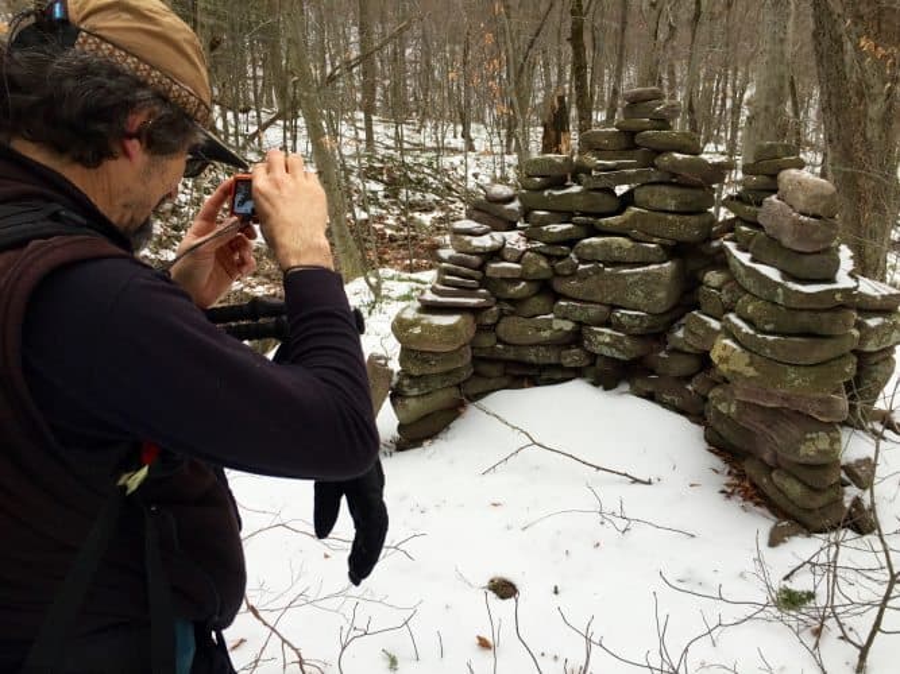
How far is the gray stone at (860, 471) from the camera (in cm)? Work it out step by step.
Edges: (863, 457), (863, 490)
True size ≈ 21.1 cm
Size in the image = 490 − 457 = 33 px
Focal length ≈ 590 px
Depth = focal length × true size ÷ size in the image = 590 × 21.1 ÷ 33 = 377.2 cm
